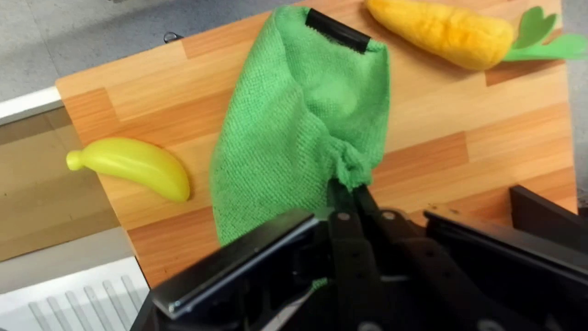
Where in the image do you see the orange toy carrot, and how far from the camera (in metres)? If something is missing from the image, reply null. (445, 32), 0.23 meters
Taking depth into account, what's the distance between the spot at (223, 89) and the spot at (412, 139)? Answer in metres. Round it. 0.16
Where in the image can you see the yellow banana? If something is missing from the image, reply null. (133, 165)
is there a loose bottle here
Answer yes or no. No.
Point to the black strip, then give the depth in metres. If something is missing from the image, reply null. (337, 29), 0.24 meters
